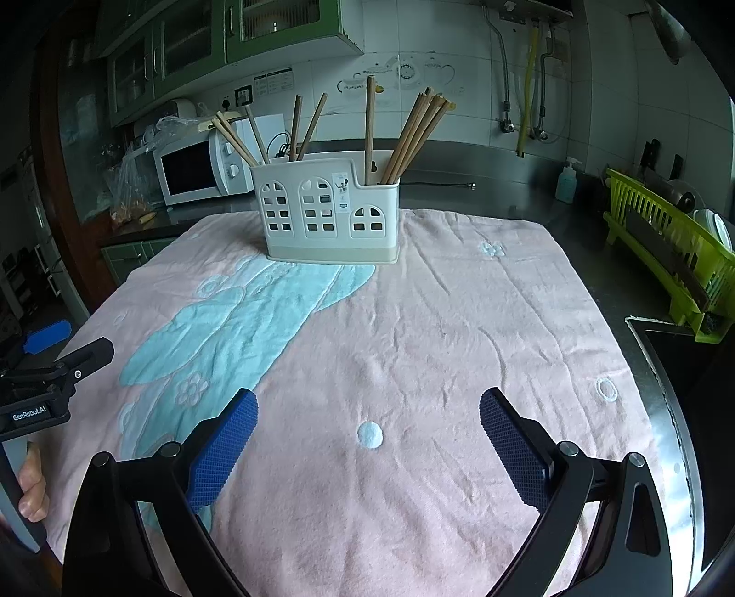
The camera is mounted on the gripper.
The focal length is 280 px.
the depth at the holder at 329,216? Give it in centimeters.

I'd say 33.9 cm.

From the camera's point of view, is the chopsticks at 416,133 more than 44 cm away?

no

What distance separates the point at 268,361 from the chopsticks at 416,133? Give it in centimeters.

That's roughly 27.1 cm.

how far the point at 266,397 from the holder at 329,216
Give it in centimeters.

Best guess: 22.9 cm.

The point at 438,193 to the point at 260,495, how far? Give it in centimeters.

Roughly 74.4 cm.

